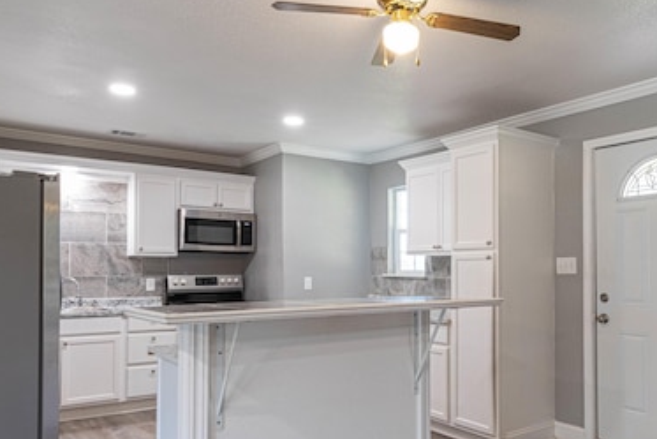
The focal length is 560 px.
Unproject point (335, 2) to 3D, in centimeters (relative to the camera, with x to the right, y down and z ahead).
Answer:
(5, -96, 261)

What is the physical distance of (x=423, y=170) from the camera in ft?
14.9

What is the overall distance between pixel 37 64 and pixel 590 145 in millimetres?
3432

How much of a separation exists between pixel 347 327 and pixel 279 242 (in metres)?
3.23

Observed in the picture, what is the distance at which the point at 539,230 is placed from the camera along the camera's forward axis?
3828 mm

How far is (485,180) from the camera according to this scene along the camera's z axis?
3.76 metres

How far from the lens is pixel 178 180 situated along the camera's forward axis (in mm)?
5631

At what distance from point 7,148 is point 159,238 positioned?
4.48 feet

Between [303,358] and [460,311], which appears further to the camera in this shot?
[460,311]

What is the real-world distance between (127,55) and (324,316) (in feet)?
6.86

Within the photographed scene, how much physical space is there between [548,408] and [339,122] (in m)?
2.72

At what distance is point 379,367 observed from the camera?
7.63 feet

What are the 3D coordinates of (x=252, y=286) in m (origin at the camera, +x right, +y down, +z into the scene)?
(-0.75, 0.71, 5.96)

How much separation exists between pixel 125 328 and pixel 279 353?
135 inches

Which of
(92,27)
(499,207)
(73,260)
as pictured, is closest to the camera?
(92,27)

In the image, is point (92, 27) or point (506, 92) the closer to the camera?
point (92, 27)

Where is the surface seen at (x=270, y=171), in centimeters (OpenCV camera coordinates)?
(-54, -45, 571)

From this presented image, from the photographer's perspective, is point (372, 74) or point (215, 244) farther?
point (215, 244)

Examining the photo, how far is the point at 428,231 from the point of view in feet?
14.6

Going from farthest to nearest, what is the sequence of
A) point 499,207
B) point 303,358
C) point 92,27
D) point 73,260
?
point 73,260 → point 499,207 → point 92,27 → point 303,358

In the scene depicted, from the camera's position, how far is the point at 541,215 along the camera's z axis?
385cm

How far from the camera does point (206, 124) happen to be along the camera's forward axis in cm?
483

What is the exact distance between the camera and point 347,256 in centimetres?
568
